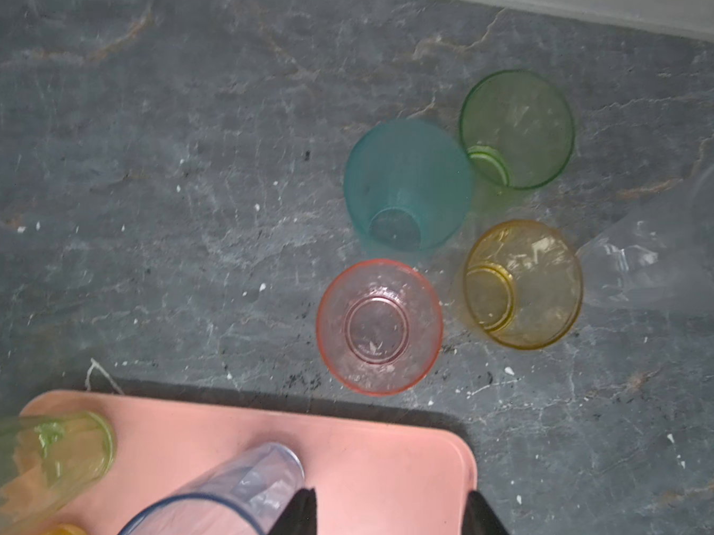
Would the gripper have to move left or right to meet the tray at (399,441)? right
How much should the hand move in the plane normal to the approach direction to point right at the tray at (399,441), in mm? right 12; down 155
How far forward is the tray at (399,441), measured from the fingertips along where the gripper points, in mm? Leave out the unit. 166
